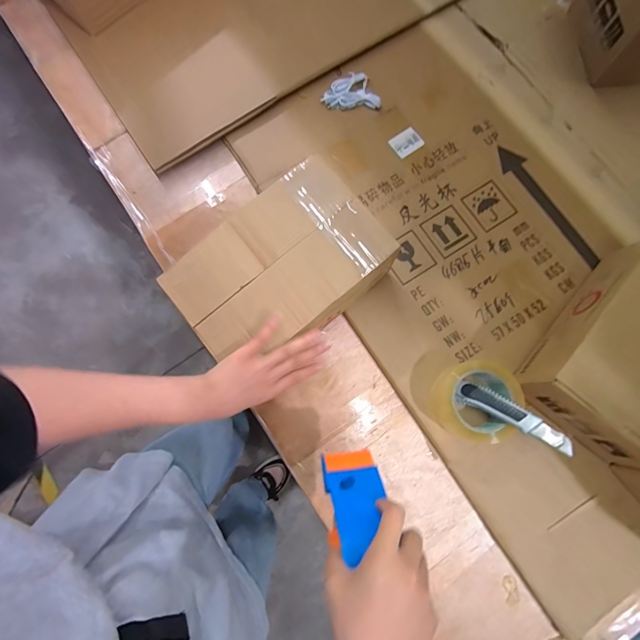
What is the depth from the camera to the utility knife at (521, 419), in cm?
46.7
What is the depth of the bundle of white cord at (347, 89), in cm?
62.5
